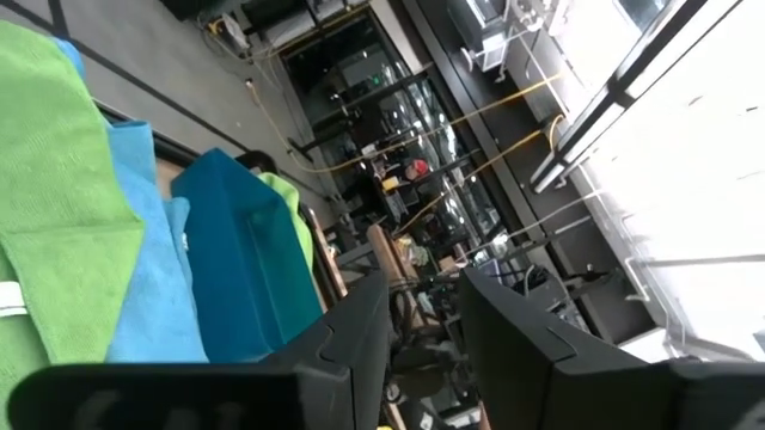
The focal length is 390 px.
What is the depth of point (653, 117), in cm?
314.9
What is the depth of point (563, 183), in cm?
458.8
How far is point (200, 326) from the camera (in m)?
0.391
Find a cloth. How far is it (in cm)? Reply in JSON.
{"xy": [69, 225], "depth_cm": 27.9}
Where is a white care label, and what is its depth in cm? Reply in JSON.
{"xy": [12, 299], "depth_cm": 23.2}
